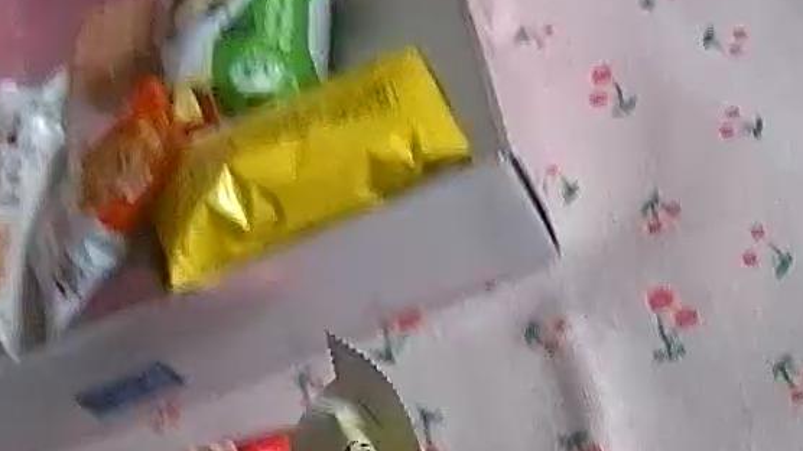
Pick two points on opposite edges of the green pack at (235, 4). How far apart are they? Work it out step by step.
Physical span ≈ 5.0 cm
Edges: (174, 4), (330, 4)
Span in pixels = 330 - 174 = 156 px
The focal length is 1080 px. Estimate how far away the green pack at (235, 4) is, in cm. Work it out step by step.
Distance from the camera = focal length × physical span / span in pixels = 1080 × 5.0 / 156 = 34.6 cm
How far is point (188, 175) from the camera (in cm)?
26.8
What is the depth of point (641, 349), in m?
0.256
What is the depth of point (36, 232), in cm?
33.8
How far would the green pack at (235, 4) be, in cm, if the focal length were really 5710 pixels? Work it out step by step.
Distance from the camera = focal length × physical span / span in pixels = 5710 × 5.0 / 156 = 183.0 cm
